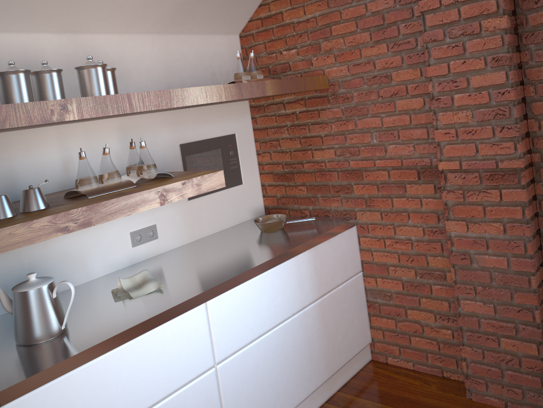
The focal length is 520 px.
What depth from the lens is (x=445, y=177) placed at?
2504 millimetres

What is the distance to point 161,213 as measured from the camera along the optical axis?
2912mm

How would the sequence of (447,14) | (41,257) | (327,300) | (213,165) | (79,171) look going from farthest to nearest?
(213,165) → (327,300) → (41,257) → (447,14) → (79,171)

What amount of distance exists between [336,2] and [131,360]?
2.05 meters

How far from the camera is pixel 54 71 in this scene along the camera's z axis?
2.00m

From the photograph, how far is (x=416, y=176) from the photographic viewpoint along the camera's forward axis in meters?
2.74

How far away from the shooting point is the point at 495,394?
8.58 ft

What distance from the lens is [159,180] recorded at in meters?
2.31

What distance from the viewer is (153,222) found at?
113 inches

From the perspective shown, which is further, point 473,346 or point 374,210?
point 374,210

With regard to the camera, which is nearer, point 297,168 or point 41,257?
point 41,257

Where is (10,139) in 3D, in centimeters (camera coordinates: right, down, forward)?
(-115, -28, 230)

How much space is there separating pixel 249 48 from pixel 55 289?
198cm

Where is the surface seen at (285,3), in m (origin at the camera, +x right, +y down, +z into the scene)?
(0.09, -1.20, 3.01)

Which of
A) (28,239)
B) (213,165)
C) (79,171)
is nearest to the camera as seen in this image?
(28,239)

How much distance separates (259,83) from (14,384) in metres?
1.58

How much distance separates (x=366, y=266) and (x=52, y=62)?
2.02 meters

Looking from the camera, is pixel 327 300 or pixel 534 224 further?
pixel 327 300

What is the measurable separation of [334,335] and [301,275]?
17.8 inches

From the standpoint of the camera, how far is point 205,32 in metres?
3.08

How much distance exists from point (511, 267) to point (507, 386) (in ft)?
1.94

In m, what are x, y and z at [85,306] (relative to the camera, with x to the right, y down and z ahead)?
(-0.78, 0.42, 2.27)

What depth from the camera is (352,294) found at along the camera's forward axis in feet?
9.99
